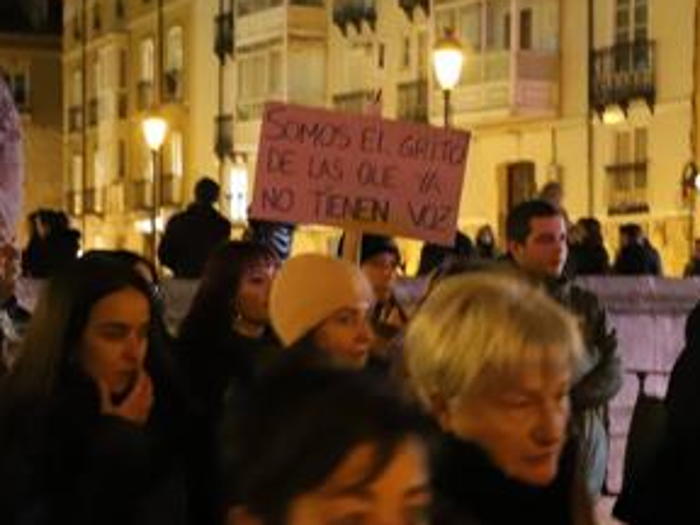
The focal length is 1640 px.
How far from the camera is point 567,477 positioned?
10.2 feet

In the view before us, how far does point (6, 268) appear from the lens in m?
6.12

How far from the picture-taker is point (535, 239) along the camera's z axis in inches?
266

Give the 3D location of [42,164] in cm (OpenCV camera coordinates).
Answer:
(-1271, -407, 6828)

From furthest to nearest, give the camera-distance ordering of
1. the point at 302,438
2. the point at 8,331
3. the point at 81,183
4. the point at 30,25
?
the point at 30,25 → the point at 81,183 → the point at 8,331 → the point at 302,438

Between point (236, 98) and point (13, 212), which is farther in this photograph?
point (236, 98)

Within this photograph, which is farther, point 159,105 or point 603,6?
point 159,105

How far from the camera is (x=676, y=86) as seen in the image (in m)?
29.2

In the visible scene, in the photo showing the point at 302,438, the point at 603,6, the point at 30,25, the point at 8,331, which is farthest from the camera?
the point at 30,25

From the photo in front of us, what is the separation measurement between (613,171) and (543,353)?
28287 millimetres

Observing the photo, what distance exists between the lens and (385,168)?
715cm

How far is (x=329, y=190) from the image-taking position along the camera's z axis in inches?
280

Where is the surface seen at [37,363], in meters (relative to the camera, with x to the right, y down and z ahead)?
(-0.73, 0.24, 3.87)

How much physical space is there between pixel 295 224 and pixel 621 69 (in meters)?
24.4

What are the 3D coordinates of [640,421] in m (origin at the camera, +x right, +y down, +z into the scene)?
(0.98, 0.54, 5.51)

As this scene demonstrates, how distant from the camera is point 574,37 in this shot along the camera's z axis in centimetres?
3231

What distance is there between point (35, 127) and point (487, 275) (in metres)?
68.1

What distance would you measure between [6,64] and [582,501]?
227 ft

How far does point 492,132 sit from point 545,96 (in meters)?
1.96

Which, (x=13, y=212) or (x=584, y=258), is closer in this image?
(x=13, y=212)

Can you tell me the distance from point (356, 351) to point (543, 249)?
2320 millimetres

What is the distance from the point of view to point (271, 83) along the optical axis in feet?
144

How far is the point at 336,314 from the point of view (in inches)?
181
